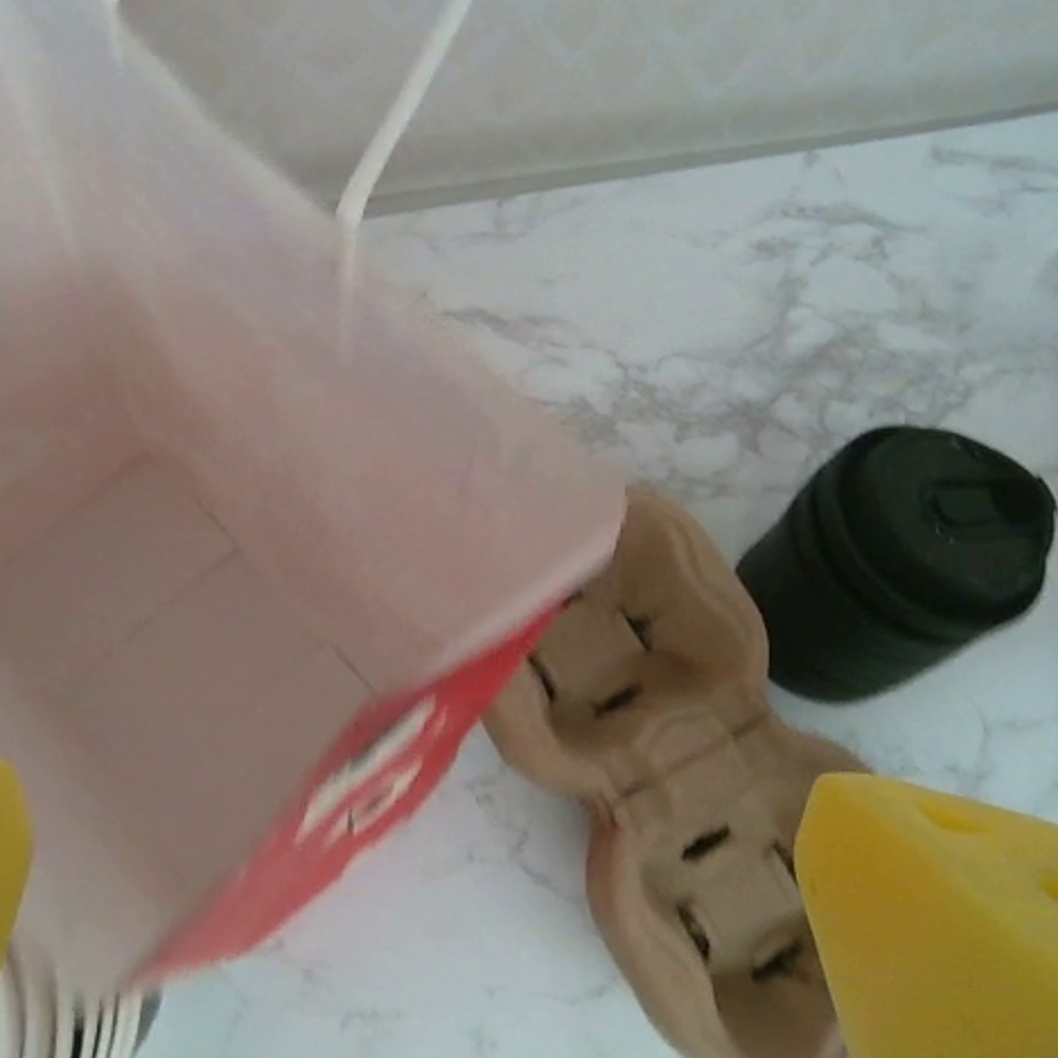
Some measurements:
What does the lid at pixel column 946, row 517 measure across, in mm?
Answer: around 74 mm
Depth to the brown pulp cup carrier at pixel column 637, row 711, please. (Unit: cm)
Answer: around 33.5 cm
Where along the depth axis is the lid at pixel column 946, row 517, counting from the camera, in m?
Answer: around 0.322 m
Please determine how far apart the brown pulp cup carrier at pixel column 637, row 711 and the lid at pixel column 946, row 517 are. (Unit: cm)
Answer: around 13.3 cm
